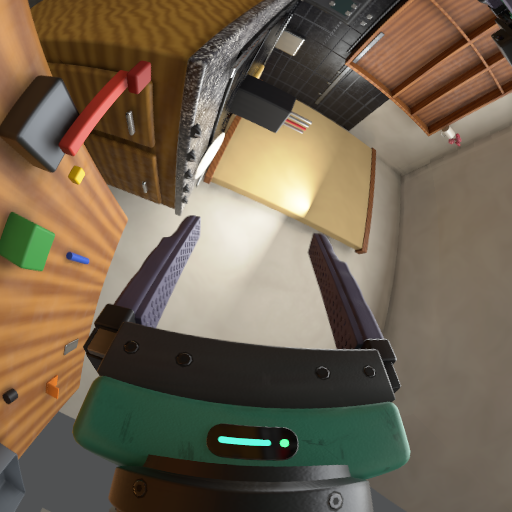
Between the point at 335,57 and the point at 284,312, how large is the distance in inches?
82.21

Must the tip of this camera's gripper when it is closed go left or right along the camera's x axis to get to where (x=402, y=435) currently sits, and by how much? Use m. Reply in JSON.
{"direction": "right", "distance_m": 0.037}

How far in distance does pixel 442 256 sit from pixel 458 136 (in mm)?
1136

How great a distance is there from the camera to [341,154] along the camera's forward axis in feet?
6.182

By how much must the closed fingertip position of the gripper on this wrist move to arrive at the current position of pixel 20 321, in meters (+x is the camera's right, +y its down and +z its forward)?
(-0.373, 0.119, 0.056)

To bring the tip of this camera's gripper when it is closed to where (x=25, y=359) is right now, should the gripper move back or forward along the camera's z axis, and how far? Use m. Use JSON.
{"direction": "forward", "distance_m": 0.070}

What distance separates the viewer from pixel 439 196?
1.822 m

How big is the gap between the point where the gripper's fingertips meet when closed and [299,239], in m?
1.688

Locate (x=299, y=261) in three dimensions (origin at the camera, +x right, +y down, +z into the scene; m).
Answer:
(0.338, 0.043, 1.791)

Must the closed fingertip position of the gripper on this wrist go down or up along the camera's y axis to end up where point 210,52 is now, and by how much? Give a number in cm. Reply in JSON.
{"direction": "up", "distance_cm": 37.2}

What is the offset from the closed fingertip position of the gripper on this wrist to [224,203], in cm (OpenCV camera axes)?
(-22.8, -36.4, 148.0)

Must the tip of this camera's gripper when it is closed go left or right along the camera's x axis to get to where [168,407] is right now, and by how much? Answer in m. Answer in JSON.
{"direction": "left", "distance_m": 0.019}

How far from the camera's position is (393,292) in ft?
6.866

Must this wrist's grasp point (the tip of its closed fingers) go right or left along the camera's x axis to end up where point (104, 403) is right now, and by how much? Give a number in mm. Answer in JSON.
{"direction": "left", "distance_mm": 34}

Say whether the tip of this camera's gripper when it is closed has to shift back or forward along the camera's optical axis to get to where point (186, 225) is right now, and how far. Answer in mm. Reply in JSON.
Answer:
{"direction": "back", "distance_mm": 24}

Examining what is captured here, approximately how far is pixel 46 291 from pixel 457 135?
2699mm

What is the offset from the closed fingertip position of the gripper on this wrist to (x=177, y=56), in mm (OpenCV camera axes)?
(-153, -373, 152)

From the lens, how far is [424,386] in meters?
1.338

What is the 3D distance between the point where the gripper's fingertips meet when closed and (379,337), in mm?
111

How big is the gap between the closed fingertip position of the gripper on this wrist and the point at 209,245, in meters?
1.443
